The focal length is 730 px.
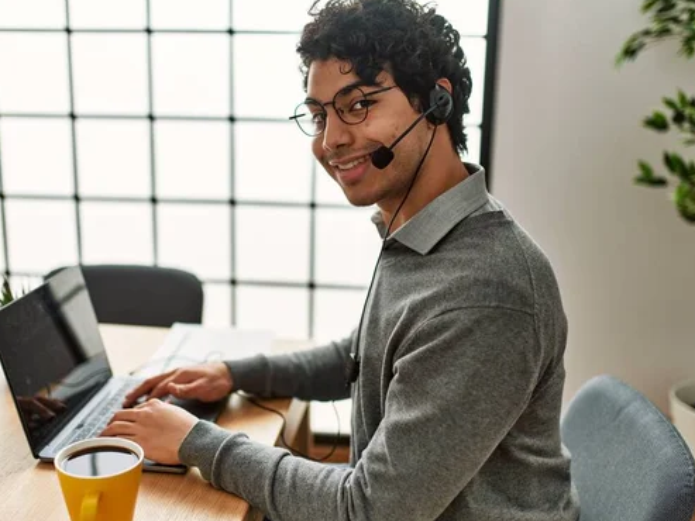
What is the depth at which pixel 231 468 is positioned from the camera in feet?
3.46

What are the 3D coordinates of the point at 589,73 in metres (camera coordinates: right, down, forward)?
(0.79, -0.61, 2.40)

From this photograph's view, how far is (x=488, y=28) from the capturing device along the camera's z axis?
2430mm

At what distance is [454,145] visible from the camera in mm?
1252

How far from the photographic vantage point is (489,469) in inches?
41.5

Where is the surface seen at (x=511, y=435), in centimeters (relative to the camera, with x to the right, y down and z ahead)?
(24, 25, 105)

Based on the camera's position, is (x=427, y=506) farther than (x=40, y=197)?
No

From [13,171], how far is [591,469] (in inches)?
95.4

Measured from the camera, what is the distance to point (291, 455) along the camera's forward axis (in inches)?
42.4

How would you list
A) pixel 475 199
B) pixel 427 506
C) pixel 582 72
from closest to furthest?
pixel 427 506, pixel 475 199, pixel 582 72

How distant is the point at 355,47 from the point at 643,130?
1603 mm

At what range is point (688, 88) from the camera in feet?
7.83

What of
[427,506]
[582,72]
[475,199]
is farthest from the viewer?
[582,72]

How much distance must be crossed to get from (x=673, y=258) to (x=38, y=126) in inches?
92.6

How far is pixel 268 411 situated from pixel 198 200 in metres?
1.53

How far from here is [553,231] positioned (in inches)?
99.4

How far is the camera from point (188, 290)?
79.1 inches

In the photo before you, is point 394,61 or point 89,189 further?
point 89,189

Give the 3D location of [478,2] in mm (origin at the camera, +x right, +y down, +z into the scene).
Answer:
(442, -873, 2477)

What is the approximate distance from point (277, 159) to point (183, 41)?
539 mm

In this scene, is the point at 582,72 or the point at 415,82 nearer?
the point at 415,82

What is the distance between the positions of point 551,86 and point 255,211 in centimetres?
115

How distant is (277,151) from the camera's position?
271 centimetres
